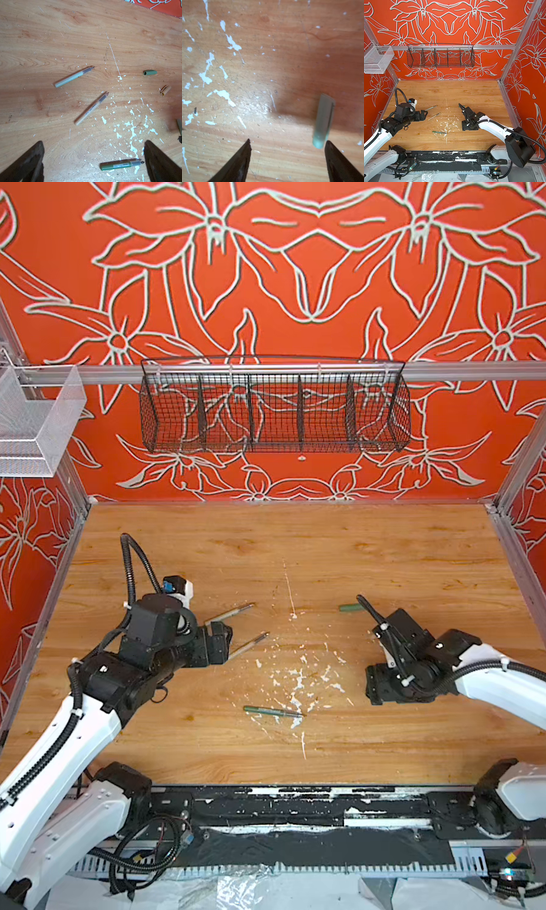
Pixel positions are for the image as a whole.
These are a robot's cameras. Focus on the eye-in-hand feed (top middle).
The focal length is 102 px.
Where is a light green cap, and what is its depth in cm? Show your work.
Location: (324, 120)
Edge pixels: (318, 148), (328, 95)
Apparent size = √((328 − 318)² + (148 − 95)²) = 54 px
Actual size ≈ 6.0 cm
Depth = focal length × actual size ÷ apparent size = 102 × 6.0 ÷ 54 = 11.3 cm
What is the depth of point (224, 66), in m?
0.119
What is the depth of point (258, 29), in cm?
10.5
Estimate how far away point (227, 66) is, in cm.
11.9
